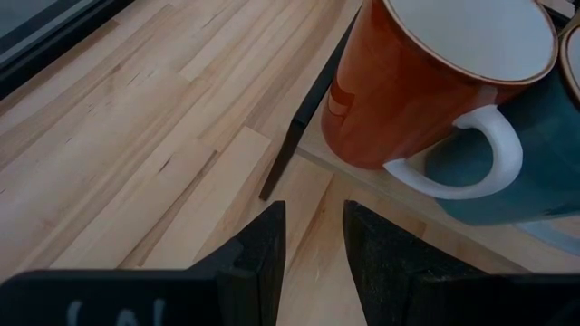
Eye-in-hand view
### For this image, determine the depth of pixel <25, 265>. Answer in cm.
Depth: 27.9 centimetres.

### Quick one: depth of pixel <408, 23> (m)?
The camera is 0.119 metres from pixel <408, 23>.

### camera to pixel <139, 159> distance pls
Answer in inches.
13.3 inches from the camera.

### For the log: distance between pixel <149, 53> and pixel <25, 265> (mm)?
The distance is about 281 millimetres.

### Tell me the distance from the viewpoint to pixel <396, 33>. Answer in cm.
It's roughly 12.1 centimetres from the lens.

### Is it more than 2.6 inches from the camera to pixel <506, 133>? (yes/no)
yes

